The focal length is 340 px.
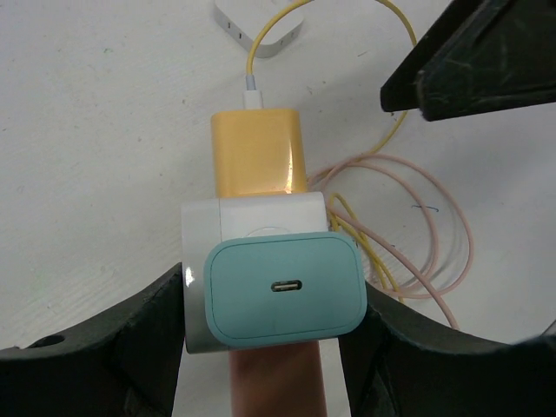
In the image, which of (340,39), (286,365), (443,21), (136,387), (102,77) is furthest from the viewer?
(340,39)

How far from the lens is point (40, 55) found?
0.245 m

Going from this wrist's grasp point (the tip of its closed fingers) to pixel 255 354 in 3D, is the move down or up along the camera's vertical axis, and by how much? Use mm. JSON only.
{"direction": "down", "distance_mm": 27}

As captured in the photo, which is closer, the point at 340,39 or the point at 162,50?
the point at 162,50

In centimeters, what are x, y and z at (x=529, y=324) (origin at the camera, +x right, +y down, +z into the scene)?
(19.5, 9.0, 26.5)

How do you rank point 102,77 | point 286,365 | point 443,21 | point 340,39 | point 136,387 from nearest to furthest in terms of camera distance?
1. point 136,387
2. point 286,365
3. point 443,21
4. point 102,77
5. point 340,39

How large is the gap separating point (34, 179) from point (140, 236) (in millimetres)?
81

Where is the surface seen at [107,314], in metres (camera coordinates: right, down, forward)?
(-0.048, 0.028, 0.091)

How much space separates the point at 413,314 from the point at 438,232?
0.661 ft

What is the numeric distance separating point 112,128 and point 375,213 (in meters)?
0.206

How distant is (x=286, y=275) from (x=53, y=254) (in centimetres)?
19.8

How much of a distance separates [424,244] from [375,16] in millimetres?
210

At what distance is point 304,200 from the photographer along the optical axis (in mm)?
135

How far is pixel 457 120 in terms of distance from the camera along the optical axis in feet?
0.974

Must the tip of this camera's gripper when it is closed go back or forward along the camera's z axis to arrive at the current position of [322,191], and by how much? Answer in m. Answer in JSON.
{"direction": "forward", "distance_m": 0.111}

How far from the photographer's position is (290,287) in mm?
88

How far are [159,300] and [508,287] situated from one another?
0.907 feet

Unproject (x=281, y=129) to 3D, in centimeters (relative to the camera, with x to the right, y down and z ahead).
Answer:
(-0.1, -3.6, 14.9)

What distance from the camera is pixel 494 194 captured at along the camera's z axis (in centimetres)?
28.7

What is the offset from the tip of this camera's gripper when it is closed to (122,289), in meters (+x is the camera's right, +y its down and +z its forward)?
(-0.097, 0.027, 0.072)

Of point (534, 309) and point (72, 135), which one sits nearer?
point (72, 135)

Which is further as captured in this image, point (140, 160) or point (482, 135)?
point (482, 135)

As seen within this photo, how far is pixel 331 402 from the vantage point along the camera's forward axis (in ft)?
0.744

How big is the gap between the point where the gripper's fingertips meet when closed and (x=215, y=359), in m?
0.108

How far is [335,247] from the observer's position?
9.2 centimetres

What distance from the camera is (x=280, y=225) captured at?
5.19 inches

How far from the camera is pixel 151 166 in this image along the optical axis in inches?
9.50
